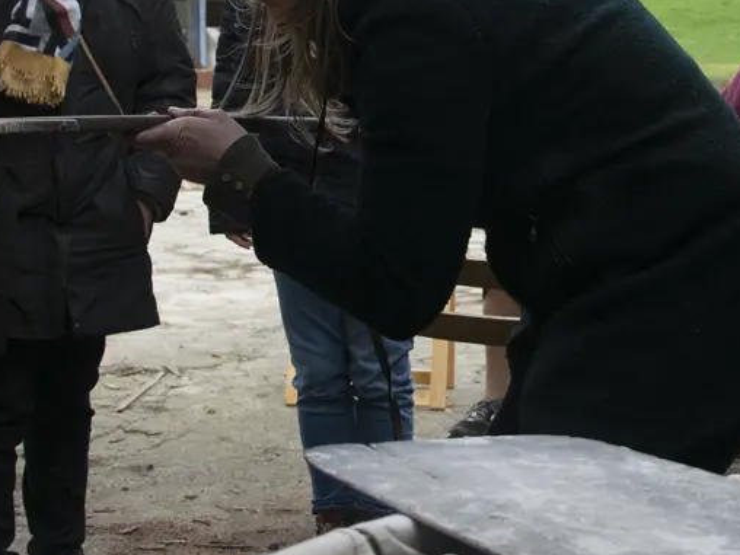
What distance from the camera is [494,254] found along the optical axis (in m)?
2.51

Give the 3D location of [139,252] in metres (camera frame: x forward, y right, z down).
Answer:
(4.00, -0.43, -0.05)

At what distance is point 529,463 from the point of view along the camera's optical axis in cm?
203

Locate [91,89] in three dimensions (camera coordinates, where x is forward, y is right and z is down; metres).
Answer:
(3.99, -0.52, -0.36)

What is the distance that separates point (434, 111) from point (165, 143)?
427 millimetres

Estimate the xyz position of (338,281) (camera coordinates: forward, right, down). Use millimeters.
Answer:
(2385, -34, 5)

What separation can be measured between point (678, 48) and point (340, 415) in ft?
7.81

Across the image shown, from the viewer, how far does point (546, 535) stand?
1.79 m

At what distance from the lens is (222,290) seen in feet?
28.0

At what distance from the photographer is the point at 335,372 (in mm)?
4717

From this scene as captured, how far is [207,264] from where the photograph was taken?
923cm

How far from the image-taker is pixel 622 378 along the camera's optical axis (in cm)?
239

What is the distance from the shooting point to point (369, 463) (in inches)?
78.9

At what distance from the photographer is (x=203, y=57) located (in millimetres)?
16108
